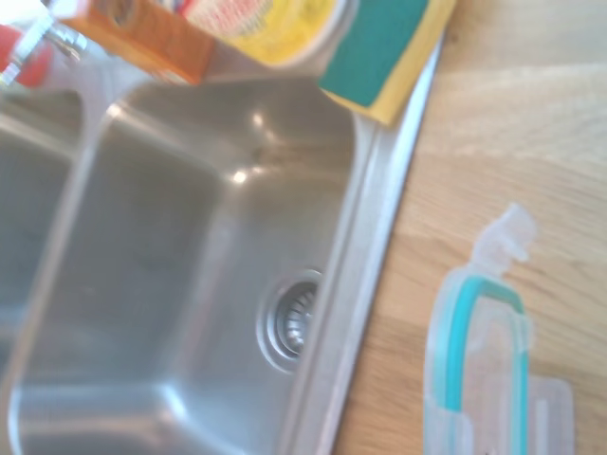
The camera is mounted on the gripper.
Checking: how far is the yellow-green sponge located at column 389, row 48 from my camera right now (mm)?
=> 334
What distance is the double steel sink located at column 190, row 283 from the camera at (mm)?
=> 663
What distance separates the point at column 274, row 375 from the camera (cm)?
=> 57.1
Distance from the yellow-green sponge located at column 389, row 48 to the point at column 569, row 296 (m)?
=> 0.169
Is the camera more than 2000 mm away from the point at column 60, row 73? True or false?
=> False.
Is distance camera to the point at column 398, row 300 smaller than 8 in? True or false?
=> False.
